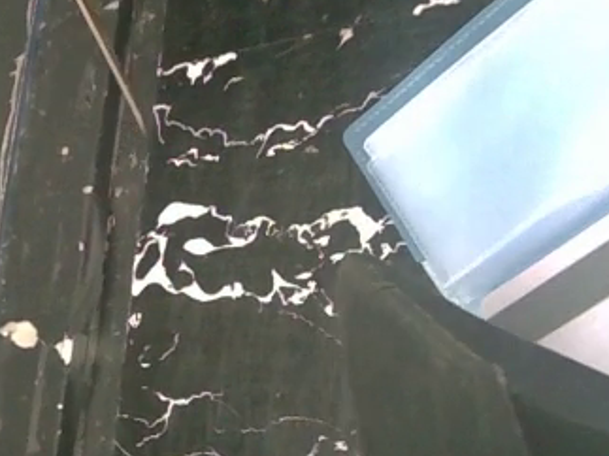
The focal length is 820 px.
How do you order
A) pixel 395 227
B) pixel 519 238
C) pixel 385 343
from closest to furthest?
pixel 385 343 → pixel 519 238 → pixel 395 227

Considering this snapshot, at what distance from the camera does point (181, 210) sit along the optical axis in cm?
33.6

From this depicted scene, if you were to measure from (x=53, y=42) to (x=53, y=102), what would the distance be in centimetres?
3.6

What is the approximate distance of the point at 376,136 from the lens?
0.281 m

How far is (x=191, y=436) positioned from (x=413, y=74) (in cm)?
15.4

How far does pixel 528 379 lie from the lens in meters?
0.093

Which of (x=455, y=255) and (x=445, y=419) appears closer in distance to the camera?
(x=445, y=419)

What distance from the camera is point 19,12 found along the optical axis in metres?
0.435

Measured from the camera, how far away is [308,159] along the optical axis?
307mm

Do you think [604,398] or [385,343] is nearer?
[604,398]

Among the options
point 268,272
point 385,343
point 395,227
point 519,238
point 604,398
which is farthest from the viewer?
point 268,272

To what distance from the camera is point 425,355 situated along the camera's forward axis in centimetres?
10.8

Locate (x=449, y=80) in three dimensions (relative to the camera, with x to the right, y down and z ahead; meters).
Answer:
(0.045, -0.047, 0.269)

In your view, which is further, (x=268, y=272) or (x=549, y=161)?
(x=268, y=272)

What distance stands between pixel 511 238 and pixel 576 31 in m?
0.064

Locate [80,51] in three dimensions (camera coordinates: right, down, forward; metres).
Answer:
(-0.114, -0.090, 0.401)

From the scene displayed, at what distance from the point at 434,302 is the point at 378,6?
0.206 m

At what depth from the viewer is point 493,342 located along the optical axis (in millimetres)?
105

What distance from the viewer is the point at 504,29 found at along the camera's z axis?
0.862 ft

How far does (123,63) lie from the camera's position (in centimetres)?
38.0

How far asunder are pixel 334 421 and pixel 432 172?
87 mm

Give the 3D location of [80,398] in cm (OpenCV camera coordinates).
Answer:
(-9.7, 7.4, 34.8)

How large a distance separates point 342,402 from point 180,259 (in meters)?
0.093
